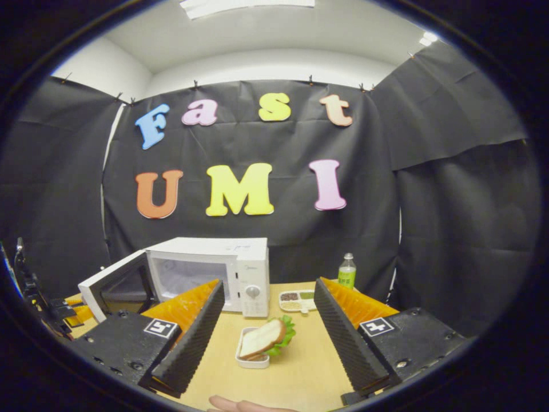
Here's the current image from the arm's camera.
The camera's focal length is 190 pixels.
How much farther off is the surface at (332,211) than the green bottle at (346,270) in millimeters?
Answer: 342
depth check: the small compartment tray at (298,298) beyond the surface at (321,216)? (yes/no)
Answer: No.
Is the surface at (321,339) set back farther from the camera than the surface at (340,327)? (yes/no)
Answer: Yes.
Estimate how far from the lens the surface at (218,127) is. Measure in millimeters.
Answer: 930
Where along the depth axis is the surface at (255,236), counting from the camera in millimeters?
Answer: 896
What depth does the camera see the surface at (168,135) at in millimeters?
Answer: 885
